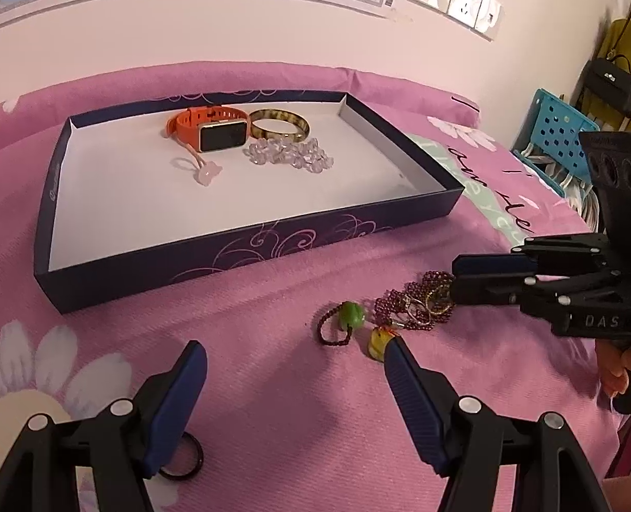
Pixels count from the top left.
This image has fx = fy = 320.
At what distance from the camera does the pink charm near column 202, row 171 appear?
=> 21.0cm.
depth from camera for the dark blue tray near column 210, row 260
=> 15.1cm.
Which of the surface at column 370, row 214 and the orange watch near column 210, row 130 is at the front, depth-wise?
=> The surface at column 370, row 214.
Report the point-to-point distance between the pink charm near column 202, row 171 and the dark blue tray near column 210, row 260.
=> 9.1cm.
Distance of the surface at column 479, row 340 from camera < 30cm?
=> Yes.
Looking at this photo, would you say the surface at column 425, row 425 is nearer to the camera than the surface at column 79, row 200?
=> Yes.
